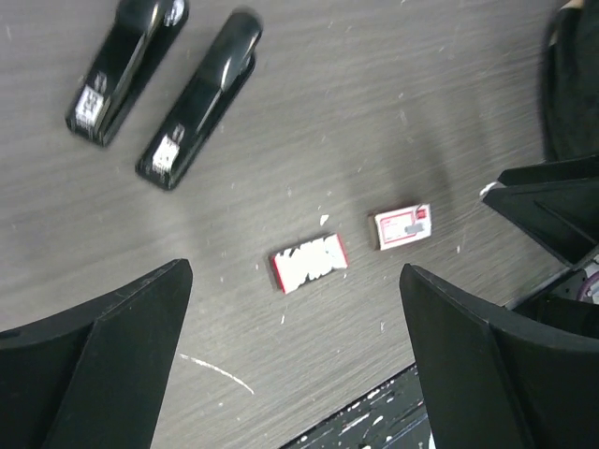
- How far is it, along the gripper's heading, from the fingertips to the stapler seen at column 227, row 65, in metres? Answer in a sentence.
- Looking down the gripper's axis, the fingertips are behind the stapler seen at column 227, row 65 by 0.187m.
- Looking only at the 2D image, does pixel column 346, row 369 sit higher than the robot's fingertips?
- No.
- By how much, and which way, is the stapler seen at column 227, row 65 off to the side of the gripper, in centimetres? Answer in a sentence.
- The arm's lateral step to align the jaws with the stapler seen at column 227, row 65 is 5.3cm to the left.
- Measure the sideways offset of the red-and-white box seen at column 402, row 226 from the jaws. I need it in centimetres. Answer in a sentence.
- The lateral offset of the red-and-white box seen at column 402, row 226 from the gripper fingertips is 11.2cm to the right.
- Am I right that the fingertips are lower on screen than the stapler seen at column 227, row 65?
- Yes.
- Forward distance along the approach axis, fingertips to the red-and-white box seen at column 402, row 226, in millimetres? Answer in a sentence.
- Counting only the direction the gripper points, the red-and-white box seen at column 402, row 226 is ahead of the jaw tips by 167mm.
